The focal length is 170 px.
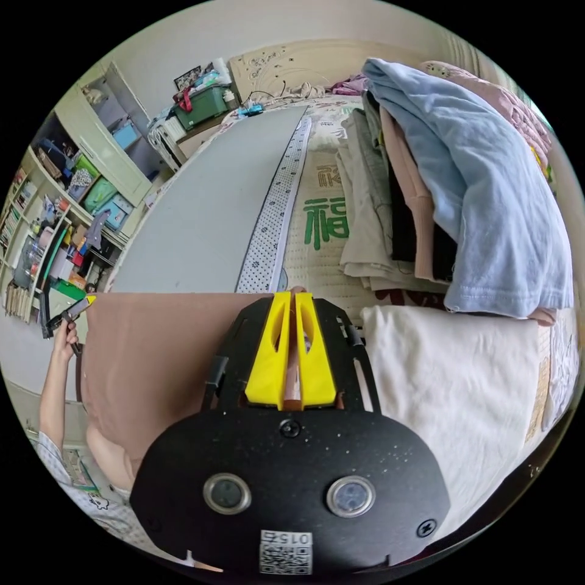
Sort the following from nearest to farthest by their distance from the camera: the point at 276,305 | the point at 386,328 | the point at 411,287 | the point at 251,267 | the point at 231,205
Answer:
1. the point at 276,305
2. the point at 386,328
3. the point at 411,287
4. the point at 251,267
5. the point at 231,205

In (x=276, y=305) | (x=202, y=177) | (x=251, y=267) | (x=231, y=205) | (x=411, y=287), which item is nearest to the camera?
(x=276, y=305)

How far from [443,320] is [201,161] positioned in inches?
36.42

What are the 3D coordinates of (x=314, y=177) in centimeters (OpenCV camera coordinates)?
(4.6, -25.8, 32.4)

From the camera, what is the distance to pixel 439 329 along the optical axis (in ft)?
0.42

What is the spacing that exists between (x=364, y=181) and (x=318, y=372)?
27.2cm

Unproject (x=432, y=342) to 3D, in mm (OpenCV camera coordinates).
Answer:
(131, 44, 125)

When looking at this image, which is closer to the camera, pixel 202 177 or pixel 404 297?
pixel 404 297

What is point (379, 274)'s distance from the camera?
0.19 meters

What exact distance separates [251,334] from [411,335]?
0.451ft

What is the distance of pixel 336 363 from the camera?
2.74 inches

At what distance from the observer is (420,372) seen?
118 millimetres

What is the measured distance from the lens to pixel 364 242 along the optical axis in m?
0.19

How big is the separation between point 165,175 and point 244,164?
2.81m

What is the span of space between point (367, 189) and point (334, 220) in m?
0.08

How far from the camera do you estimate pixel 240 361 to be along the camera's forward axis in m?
0.07

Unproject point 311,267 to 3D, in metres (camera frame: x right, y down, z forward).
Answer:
(0.027, -0.041, 0.248)

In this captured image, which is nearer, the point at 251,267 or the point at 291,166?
the point at 251,267

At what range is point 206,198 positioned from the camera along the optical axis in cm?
37.9

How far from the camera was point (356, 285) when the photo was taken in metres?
0.22

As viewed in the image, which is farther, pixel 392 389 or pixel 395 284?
pixel 395 284

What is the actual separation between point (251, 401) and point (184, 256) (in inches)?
13.71

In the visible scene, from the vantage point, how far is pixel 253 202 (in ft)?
1.06
